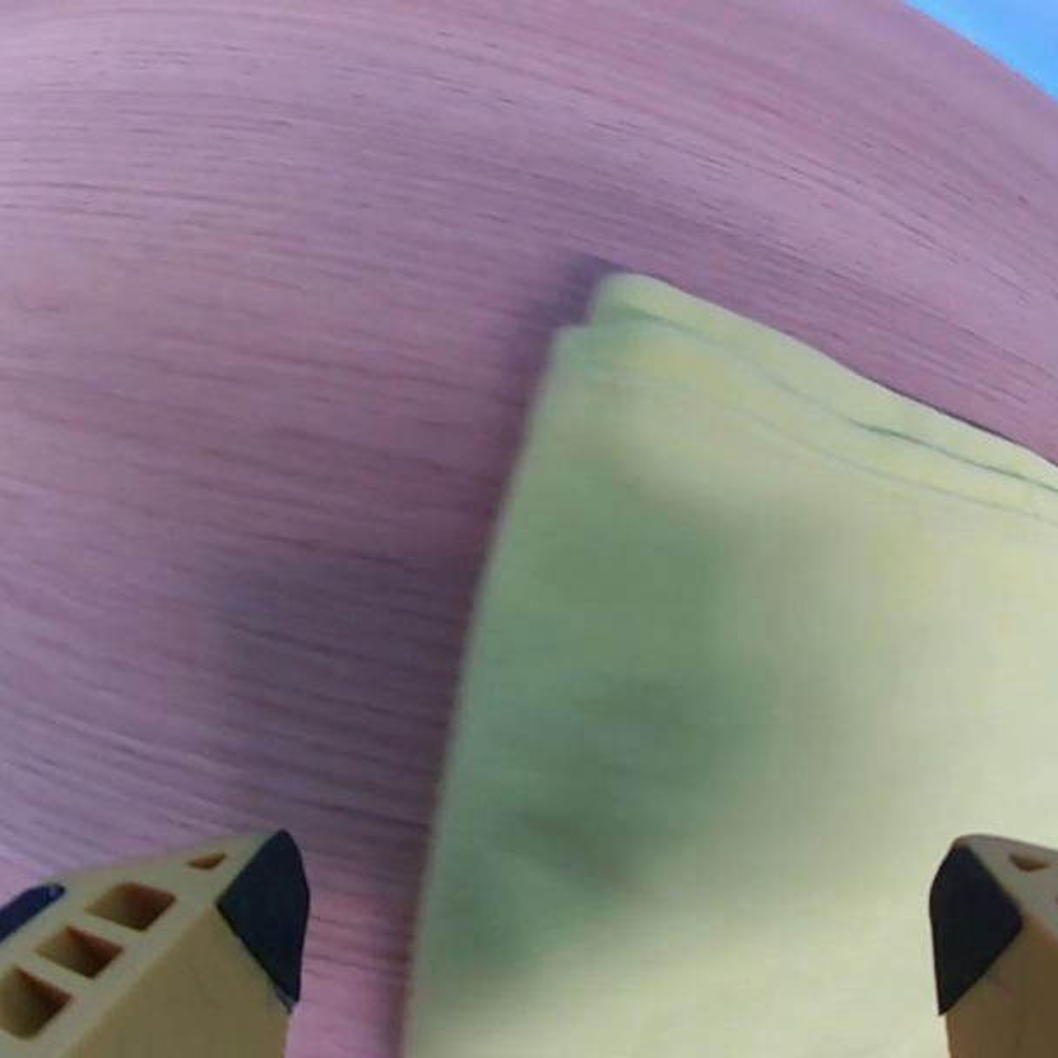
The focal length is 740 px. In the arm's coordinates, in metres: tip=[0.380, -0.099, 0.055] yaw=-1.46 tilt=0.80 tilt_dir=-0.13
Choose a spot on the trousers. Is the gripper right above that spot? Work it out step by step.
Trousers: at (808, 696)
Spot straight below the gripper: (584, 849)
Gap right in the image ≈ 0.050 m
Gap up in the image ≈ 0.031 m
Image right, in the arm's axes = (cos(yaw), sin(yaw)) = (cos(-1.46), sin(-1.46)) = (0.111, -0.994)
Image up, in the arm's axes = (-sin(yaw), cos(yaw)) = (0.994, 0.111)
Move = gap right × image right + gap up × image up = 0.050 × (0.111, -0.994) + 0.031 × (0.994, 0.111) = (0.036, -0.046) m
Target = tip + move = (0.380, -0.099) + (0.036, -0.046) = (0.416, -0.145) m
Length of the move = √(0.036² + (-0.046)²) = 0.058 m
Lined up (within 0.02 m)? 0.058 ≥ 0.02, so no
